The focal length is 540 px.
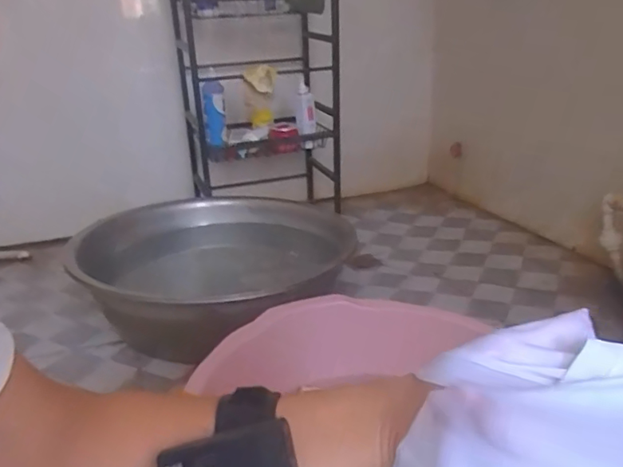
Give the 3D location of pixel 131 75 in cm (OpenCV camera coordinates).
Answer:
(-62.7, -55.0, 185.4)

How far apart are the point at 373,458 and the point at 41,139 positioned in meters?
1.884

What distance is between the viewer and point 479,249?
1.805 m

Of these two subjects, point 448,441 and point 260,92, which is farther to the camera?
point 260,92

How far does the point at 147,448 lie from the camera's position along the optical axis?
0.301 metres

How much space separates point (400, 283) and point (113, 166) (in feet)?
3.521

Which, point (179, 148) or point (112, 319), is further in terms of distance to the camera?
point (179, 148)

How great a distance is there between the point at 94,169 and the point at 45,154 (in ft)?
0.557

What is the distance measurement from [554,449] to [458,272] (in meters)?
1.527

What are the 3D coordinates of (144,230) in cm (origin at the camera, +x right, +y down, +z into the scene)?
(-51.8, -0.9, 165.6)

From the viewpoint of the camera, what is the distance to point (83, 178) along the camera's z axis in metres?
1.904

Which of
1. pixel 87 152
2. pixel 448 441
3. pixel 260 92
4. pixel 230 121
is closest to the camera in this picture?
pixel 448 441

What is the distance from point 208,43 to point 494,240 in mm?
1162

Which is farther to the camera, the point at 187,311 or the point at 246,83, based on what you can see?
the point at 246,83

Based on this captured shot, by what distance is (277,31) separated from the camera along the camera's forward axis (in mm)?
1720

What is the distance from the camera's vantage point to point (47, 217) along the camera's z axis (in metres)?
1.964

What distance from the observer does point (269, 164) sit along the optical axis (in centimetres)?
210.5

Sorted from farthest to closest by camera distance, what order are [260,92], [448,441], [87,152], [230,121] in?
[230,121], [87,152], [260,92], [448,441]

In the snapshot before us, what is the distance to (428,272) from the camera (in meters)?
1.750

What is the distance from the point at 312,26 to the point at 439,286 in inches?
36.96

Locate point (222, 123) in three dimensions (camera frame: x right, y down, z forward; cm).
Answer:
(-30.1, -37.2, 180.2)

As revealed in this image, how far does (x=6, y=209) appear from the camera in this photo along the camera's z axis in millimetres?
1918

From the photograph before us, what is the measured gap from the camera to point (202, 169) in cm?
194.7
